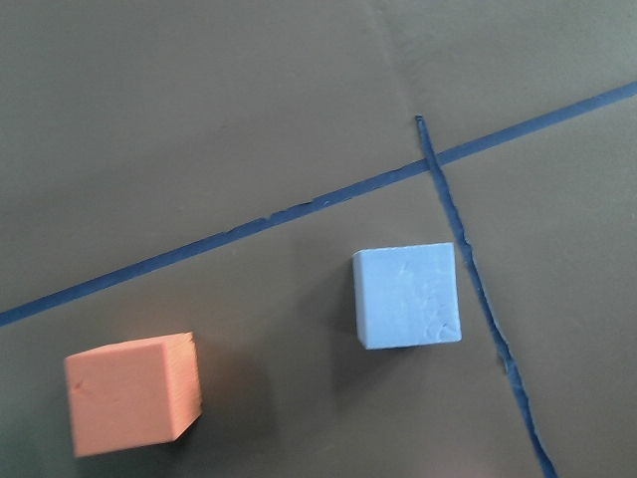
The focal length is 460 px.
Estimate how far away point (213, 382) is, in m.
0.342
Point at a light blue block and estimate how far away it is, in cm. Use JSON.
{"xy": [403, 284], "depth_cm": 28.9}
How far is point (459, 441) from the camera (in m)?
0.341
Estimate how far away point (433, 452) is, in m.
0.340
